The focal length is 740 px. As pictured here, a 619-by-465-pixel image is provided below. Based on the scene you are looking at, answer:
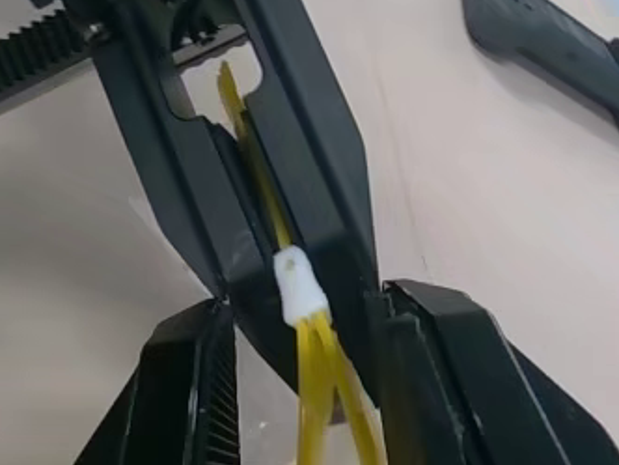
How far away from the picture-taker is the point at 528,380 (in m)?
0.071

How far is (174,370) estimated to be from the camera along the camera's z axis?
0.077 meters

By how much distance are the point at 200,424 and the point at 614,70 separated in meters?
0.532

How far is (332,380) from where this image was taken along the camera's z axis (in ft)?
0.329

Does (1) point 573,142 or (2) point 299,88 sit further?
(1) point 573,142

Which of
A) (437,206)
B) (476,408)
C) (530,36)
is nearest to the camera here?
(476,408)

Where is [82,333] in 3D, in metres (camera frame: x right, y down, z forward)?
(-0.068, 0.030, 0.214)

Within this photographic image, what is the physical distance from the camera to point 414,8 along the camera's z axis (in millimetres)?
492

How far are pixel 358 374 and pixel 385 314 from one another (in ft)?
0.084

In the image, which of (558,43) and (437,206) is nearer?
(437,206)

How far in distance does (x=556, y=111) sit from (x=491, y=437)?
49.6 centimetres

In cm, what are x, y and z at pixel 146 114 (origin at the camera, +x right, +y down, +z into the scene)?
(-2.6, -1.9, 11.8)

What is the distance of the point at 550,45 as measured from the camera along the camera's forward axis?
1.679ft

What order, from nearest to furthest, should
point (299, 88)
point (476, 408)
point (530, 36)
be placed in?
point (476, 408) → point (299, 88) → point (530, 36)

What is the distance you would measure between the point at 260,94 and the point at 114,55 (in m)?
0.025

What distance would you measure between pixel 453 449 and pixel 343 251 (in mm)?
50

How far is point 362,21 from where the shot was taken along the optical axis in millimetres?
436

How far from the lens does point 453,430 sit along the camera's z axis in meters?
0.068

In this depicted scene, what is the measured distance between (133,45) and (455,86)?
1.224ft

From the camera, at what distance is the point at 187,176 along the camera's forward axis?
0.382 ft

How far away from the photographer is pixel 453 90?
0.462 meters

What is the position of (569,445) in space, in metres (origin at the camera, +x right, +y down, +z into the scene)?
(0.023, 0.019, 0.066)
